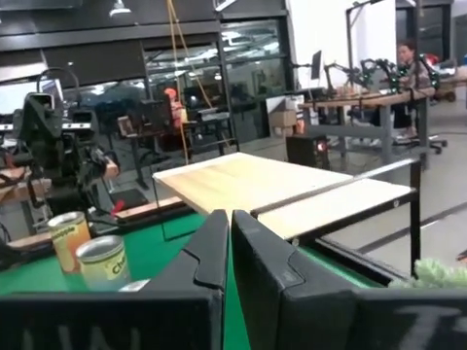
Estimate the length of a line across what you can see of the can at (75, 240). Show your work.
Actual span ≈ 5.9 cm
Opposite edges: (55, 247), (89, 237)
Apparent span = √((89 - 55)² + (247 - 237)²) = 35 px
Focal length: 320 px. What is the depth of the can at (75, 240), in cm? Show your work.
Depth = focal length × actual span / apparent span = 320 × 5.9 / 35 = 53.9 cm
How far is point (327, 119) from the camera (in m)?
3.535
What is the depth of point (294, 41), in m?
4.343
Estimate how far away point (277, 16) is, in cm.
458.2
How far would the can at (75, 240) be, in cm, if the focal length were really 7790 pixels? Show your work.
Depth = focal length × actual span / apparent span = 7790 × 5.9 / 35 = 1313.2 cm
